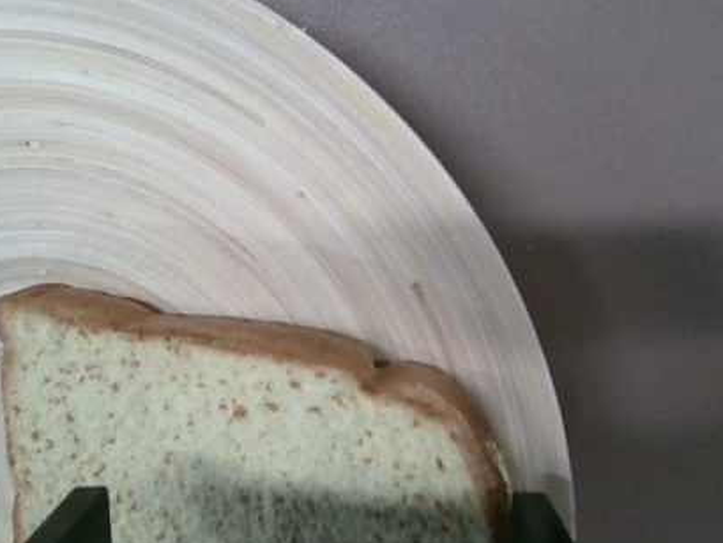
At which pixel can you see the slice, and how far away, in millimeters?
[251, 474], 167 millimeters

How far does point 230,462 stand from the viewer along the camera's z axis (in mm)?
168

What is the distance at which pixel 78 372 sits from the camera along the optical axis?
0.180 meters

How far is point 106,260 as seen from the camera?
192 millimetres

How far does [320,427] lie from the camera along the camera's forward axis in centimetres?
15.8

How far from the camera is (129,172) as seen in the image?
18.0 cm

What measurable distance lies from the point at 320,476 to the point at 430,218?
65 mm

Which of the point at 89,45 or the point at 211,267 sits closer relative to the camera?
the point at 89,45

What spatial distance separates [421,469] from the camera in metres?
0.152

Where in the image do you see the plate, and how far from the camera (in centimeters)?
[57,184], 18.6 centimeters

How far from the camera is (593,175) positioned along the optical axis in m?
0.180

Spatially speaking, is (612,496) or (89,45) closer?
(89,45)

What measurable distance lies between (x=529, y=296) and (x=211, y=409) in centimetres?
9.0

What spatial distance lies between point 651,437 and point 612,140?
8.2cm

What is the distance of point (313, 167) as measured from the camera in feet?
0.529

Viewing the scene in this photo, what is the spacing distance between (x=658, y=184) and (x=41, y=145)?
0.537 feet

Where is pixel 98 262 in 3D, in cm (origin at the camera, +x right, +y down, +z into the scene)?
(-7.4, -0.3, 19.3)

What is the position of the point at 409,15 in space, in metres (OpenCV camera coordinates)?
(0.013, -0.069, 0.182)
